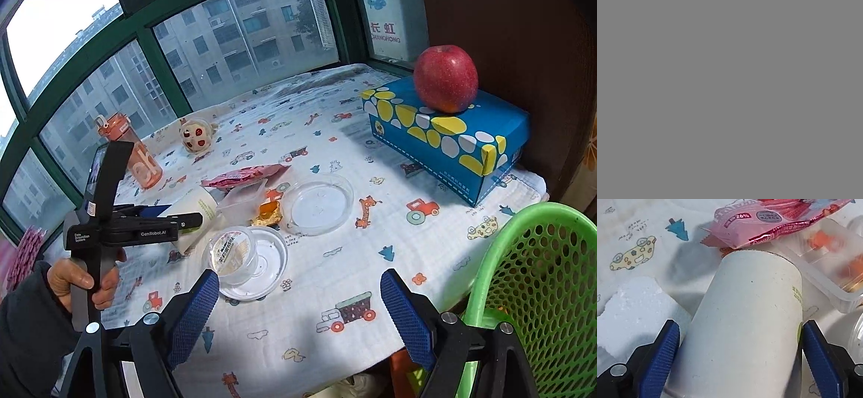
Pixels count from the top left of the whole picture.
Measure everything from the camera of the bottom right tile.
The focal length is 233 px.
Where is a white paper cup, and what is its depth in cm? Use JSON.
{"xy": [747, 341], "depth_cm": 9.4}
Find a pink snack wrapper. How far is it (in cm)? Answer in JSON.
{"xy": [777, 218], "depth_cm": 17.5}
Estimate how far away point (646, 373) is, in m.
0.072
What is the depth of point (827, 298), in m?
0.178
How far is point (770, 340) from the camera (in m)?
0.097
